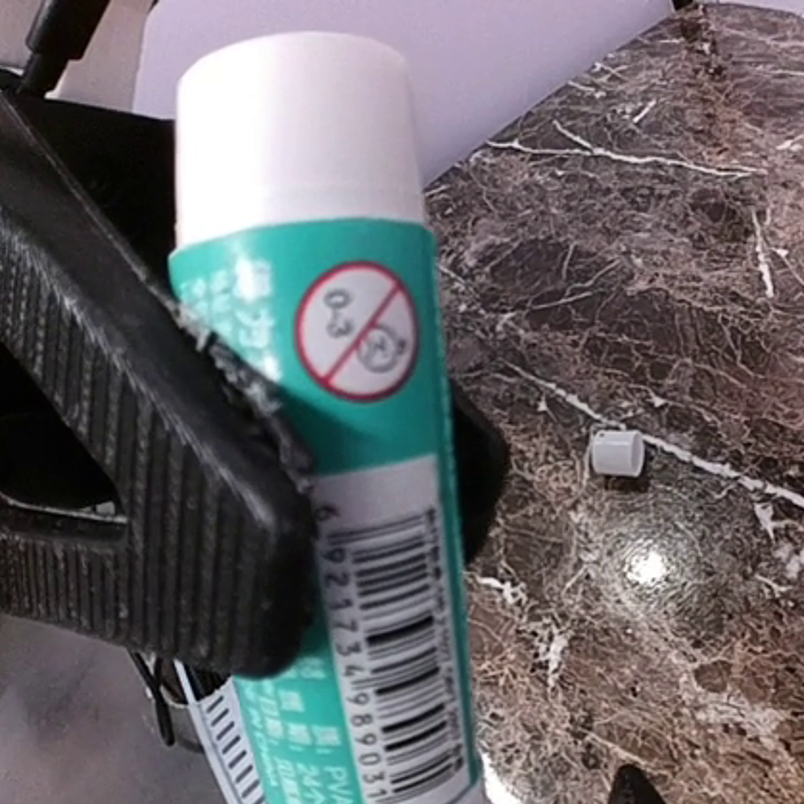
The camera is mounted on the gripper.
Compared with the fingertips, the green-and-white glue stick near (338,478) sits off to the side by 11 millimetres to the left.
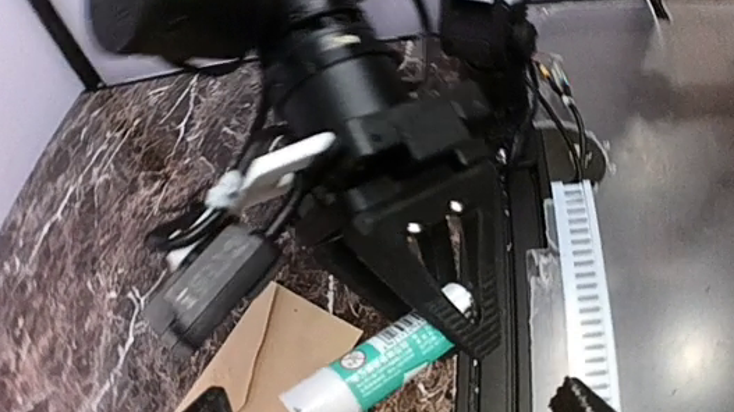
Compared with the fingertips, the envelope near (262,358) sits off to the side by 109 millimetres to the left.
